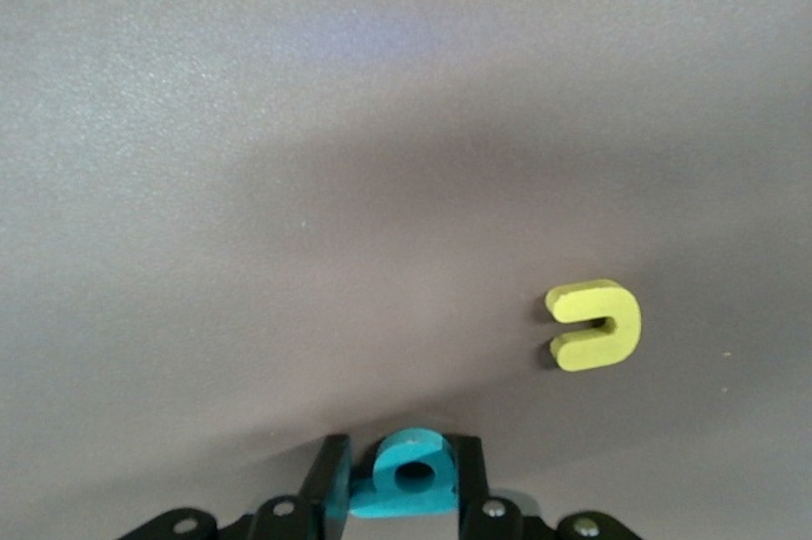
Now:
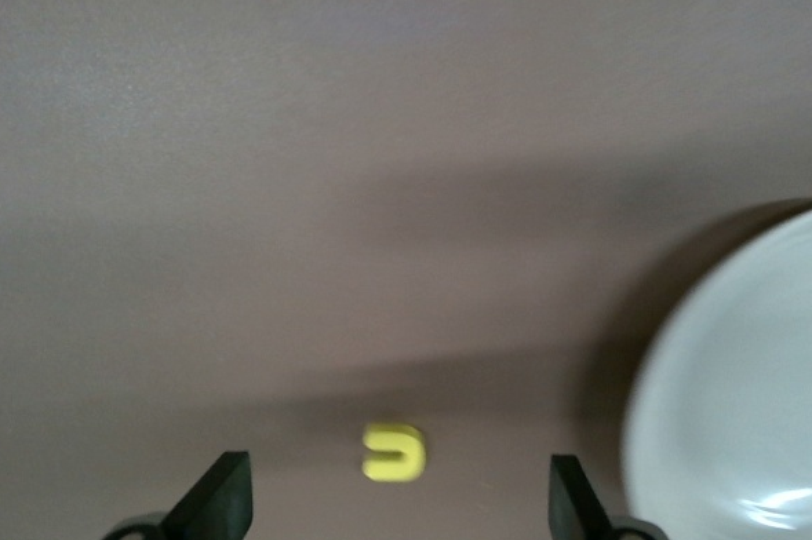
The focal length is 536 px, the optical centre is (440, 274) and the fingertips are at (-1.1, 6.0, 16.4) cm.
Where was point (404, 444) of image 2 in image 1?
[608, 304]
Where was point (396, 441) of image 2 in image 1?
[596, 301]
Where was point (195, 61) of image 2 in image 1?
out of view
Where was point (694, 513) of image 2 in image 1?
out of view
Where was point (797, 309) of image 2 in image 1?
out of view
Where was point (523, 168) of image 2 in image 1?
out of view
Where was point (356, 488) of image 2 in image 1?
[554, 393]
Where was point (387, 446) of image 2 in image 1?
[584, 313]
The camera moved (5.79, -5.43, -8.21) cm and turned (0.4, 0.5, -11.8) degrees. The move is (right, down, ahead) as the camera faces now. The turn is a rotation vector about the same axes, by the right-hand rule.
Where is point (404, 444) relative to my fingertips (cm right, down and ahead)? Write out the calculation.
Match in image 1: (608, 304)
Lens distortion: small
Without the rotation = (608, 304) rotated by (-0.4, -0.5, 11.8) degrees = (593, 341)
Parallax in x = 593 - 404 = 189 px
Pixels from centre = 593 - 440 = 153 px
Depth = (focal length × move right - pixels from centre × move ahead) / parallax = (536 × 5.79 - 153 × (-8.21)) / 189 = (3103.44 - (-1256.13)) / 189 = 4359.57 / 189 = 23.1 cm
Right of the camera = (x - centre x) × depth / focal length = (404 - 440) × 23.1 / 536 = -1.6 cm
Down from the camera = (y - centre y) × depth / focal length = (444 - 274) × 23.1 / 536 = 7.3 cm
Offset = (right, down, depth) - fingertips = (-1.6, 7.3, 23.1) - (-1.1, 6.0, 16.4) = (-0.5, 1.3, 6.7) cm
Between the fingers? no
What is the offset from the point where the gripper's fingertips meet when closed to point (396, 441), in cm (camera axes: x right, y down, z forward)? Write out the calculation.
Match in image 1: (596, 301)
Lens distortion: small
Without the rotation = (596, 301) rotated by (-0.4, -0.5, 11.8) degrees = (582, 335)
Parallax in x = 582 - 396 = 186 px
Pixels from centre = 582 - 440 = 142 px
Depth = (focal length × move right - pixels from centre × move ahead) / parallax = (536 × 5.79 - 142 × (-8.21)) / 186 = (3103.44 - (-1165.82)) / 186 = 4269.26 / 186 = 23.0 cm
Right of the camera = (x - centre x) × depth / focal length = (396 - 440) × 23.0 / 536 = -1.9 cm
Down from the camera = (y - centre y) × depth / focal length = (441 - 274) × 23.0 / 536 = 7.2 cm
Offset = (right, down, depth) - fingertips = (-1.9, 7.2, 23.0) - (-1.1, 6.0, 16.4) = (-0.8, 1.2, 6.6) cm
Between the fingers? no
